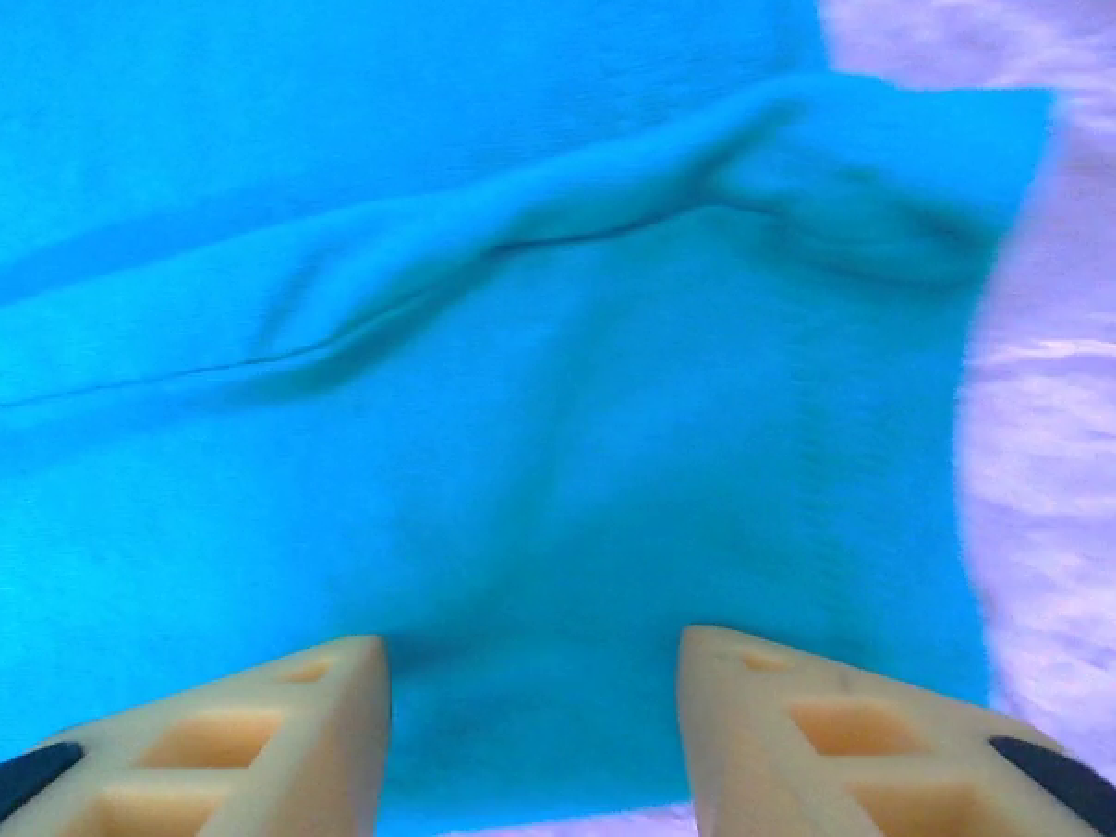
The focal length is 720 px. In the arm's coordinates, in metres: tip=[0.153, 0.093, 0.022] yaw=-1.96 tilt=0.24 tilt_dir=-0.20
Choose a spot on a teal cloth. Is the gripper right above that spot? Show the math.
Teal cloth: pixel (521, 383)
Spot straight below the gripper: (537, 639)
Gap right in the picture ≈ -0.002 m
Gap up in the picture ≈ 0.036 m
Picture right, in the arm's axes = (cos(yaw), sin(yaw)) = (cos(-1.96), sin(-1.96)) = (-0.379, -0.925)
Picture up, in the arm's axes = (-sin(yaw), cos(yaw)) = (0.925, -0.379)
Move = gap right * picture right + gap up * picture up = -0.002 * (-0.379, -0.925) + 0.036 * (0.925, -0.379) = (0.034, -0.012) m
Target = tip + move = (0.153, 0.093) + (0.034, -0.012) = (0.187, 0.081) m
Distance to move = sqrt(0.034^2 + (-0.012)^2) = 0.036 m
Lined up (within 0.02 m)? 0.036 >= 0.02, so no
